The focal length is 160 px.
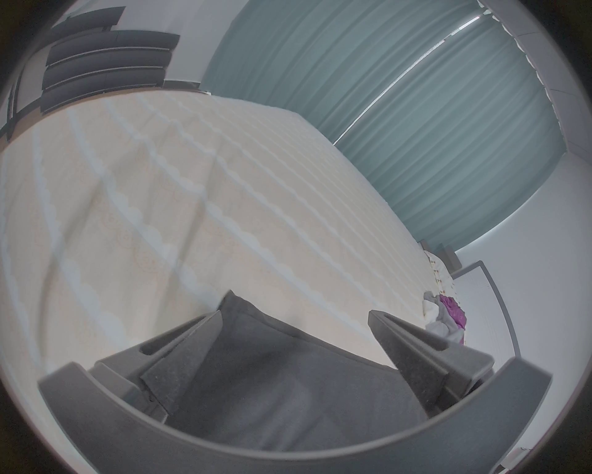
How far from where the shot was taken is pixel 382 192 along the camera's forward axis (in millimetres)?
1308

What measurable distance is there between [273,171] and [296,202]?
0.267 feet

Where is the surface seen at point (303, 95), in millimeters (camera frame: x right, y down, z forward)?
(74, -1190, 1075)

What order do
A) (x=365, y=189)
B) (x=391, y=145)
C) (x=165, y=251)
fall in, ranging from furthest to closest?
(x=391, y=145), (x=365, y=189), (x=165, y=251)

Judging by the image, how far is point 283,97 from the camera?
1134mm

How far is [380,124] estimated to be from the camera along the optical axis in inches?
39.92

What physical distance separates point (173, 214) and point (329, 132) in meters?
1.413

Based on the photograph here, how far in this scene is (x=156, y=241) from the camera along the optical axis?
11.9 cm

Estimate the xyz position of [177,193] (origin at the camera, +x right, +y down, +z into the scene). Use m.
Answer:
(-0.134, -0.049, 0.155)

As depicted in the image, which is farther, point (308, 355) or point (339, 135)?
point (339, 135)

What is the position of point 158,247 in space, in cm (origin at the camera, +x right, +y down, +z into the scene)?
(-12.3, 0.9, 11.7)

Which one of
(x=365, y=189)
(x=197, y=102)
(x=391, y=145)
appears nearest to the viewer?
(x=197, y=102)

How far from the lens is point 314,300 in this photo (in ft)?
0.653

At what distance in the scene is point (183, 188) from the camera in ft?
0.535

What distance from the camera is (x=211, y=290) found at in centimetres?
13.1

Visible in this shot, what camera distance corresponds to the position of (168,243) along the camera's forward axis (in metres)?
0.125

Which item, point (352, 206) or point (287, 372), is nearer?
point (287, 372)

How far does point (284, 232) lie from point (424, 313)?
571 mm

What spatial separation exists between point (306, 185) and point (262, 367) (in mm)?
338

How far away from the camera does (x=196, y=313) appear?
4.44 inches

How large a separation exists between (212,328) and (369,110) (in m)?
1.520

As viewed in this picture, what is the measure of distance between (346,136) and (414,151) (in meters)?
0.586
